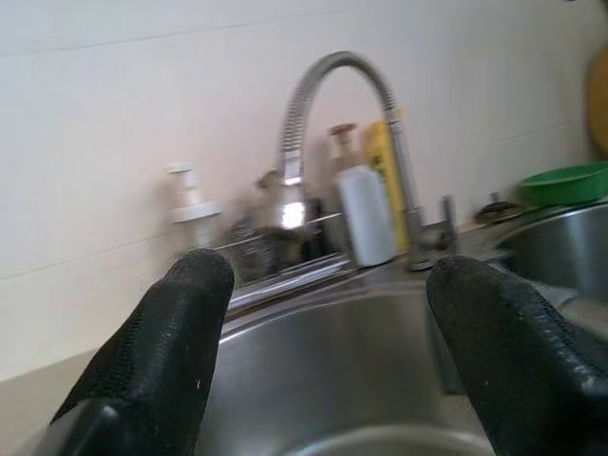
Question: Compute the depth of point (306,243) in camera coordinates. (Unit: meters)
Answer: 0.471

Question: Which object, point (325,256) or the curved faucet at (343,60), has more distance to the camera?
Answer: point (325,256)

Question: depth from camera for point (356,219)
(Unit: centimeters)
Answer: 49.9

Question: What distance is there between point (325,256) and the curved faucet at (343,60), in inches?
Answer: 8.8

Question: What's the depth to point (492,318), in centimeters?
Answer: 7.4

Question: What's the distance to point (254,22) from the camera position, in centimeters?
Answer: 51.5

